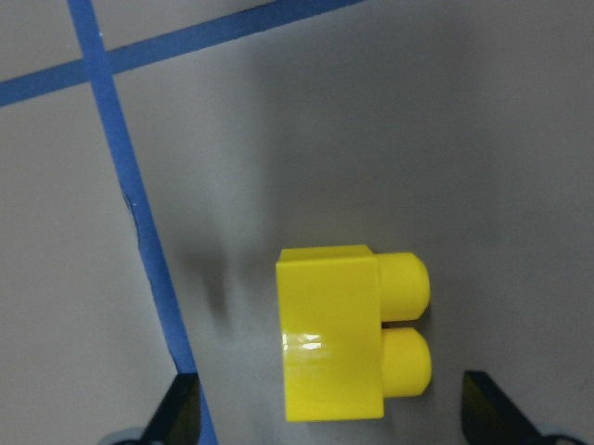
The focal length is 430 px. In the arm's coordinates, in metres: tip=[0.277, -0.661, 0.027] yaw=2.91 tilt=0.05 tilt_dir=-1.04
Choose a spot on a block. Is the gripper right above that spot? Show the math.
Block: pixel (348, 329)
Going straight down, the gripper lands at: (332, 378)
Offset right in the picture ≈ 0.006 m
Offset up in the picture ≈ 0.020 m
Picture right, in the arm's axes = (cos(yaw), sin(yaw)) = (cos(2.91), sin(2.91)) = (-0.973, 0.230)
Picture up, in the arm's axes = (-sin(yaw), cos(yaw)) = (-0.230, -0.973)
Move = offset right × picture right + offset up × picture up = 0.006 × (-0.973, 0.230) + 0.020 × (-0.230, -0.973) = (-0.010, -0.018) m
New position = tip + move = (0.277, -0.661) + (-0.010, -0.018) = (0.267, -0.679) m
Distance to move = √((-0.010)² + (-0.018)²) = 0.021 m
Lined up (within 0.02 m)? 0.021 ≥ 0.02, so no
